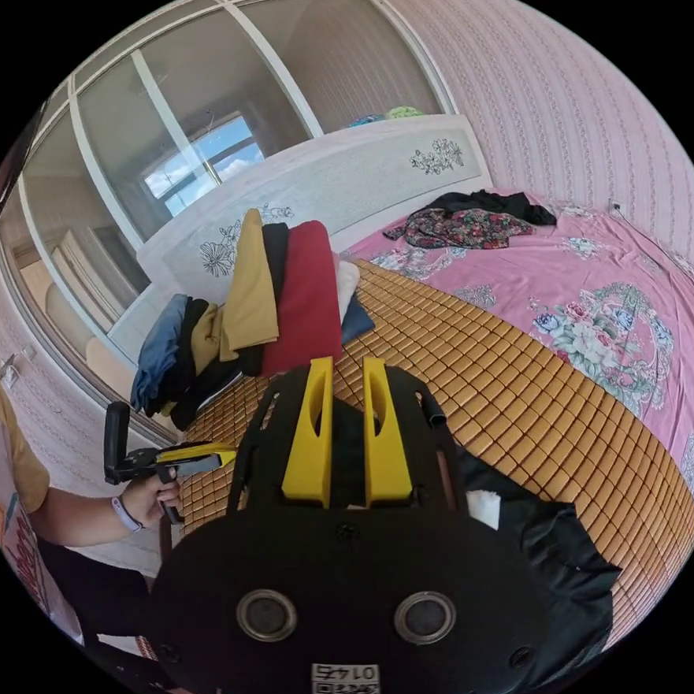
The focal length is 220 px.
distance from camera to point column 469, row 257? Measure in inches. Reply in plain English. Roughly 22.4 in.
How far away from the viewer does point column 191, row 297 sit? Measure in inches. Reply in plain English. 21.0 in or so.
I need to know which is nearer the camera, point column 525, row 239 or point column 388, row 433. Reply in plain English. Point column 388, row 433 is nearer the lens.
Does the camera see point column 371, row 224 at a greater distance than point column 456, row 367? Yes
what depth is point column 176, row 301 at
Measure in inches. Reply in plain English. Close to 18.6 in.
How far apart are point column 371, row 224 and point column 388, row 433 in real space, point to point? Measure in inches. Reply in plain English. Roughly 41.0 in.
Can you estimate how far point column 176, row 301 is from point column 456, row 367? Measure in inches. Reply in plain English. Looks like 26.2 in.
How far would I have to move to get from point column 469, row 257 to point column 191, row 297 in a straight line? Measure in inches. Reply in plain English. It's about 32.2 in.
